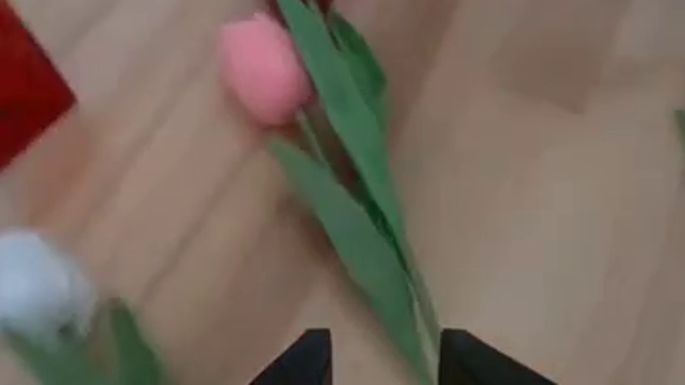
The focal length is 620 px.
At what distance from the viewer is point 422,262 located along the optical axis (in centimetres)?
23.0

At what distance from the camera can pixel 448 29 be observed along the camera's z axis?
0.935 feet

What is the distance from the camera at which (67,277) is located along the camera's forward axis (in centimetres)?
20.3

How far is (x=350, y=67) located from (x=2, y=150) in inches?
5.45

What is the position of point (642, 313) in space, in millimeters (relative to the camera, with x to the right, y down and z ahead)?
(110, 45, 224)

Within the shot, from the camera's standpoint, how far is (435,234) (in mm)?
235

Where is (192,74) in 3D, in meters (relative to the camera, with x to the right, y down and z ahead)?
(-0.064, -0.049, 0.267)

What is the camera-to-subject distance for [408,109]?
263 mm

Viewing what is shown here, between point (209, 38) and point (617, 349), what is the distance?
20.9 cm

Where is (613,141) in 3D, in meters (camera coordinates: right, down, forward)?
(0.113, -0.021, 0.260)

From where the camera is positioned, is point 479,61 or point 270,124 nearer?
point 270,124

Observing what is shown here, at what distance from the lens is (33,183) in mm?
239

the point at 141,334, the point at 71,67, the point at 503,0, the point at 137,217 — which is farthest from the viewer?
the point at 503,0

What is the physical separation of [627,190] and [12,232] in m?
0.232

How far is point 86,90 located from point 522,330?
0.200 metres

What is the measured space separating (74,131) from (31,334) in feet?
0.289

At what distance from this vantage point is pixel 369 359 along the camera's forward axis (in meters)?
0.211

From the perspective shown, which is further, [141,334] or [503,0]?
[503,0]

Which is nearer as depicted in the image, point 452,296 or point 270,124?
point 452,296

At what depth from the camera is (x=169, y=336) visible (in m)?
0.212

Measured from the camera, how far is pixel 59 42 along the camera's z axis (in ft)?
0.892

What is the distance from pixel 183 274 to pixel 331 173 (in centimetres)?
6.7

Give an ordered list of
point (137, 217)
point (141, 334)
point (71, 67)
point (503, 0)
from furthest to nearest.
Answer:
point (503, 0), point (71, 67), point (137, 217), point (141, 334)
